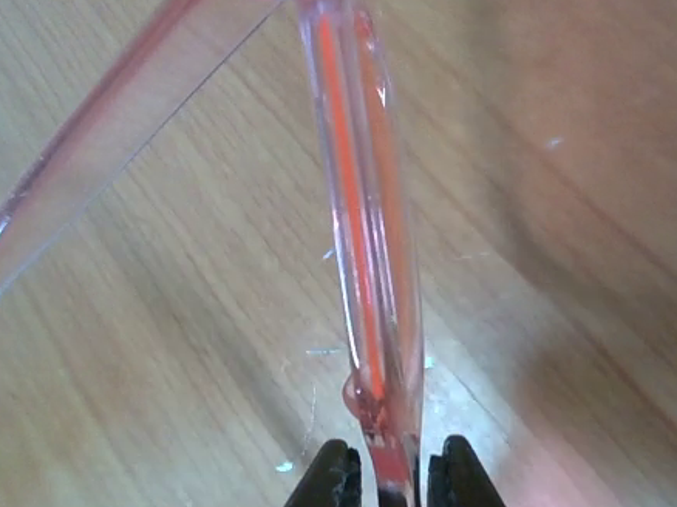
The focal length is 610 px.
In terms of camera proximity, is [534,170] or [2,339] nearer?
[534,170]

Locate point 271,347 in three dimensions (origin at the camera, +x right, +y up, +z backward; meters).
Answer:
(-0.016, -0.023, -0.148)

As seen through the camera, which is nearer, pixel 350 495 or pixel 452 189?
pixel 350 495

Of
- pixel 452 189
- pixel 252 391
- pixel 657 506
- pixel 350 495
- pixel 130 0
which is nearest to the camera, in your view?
pixel 350 495

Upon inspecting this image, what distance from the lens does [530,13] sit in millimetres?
108

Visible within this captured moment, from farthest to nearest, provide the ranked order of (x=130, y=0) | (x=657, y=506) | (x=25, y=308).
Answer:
(x=25, y=308)
(x=130, y=0)
(x=657, y=506)

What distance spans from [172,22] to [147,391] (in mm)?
102

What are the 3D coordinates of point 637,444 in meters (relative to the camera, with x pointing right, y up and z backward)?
(0.051, -0.033, -0.100)

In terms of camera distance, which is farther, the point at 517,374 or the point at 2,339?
the point at 2,339

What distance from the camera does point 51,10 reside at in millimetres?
199

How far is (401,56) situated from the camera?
124 mm

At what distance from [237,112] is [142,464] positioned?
10.5cm

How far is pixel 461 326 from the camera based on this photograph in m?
0.12

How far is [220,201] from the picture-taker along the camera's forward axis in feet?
0.52

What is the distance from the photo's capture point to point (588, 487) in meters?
0.10

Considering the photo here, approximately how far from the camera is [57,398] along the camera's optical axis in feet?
0.67

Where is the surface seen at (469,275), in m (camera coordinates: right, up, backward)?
(0.026, -0.004, -0.117)

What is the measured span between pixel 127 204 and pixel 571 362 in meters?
0.13

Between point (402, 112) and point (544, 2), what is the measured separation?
34 mm

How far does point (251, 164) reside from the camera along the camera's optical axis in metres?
0.15

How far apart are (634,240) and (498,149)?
30 mm

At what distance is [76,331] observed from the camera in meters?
0.20

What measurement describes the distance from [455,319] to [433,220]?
20 millimetres
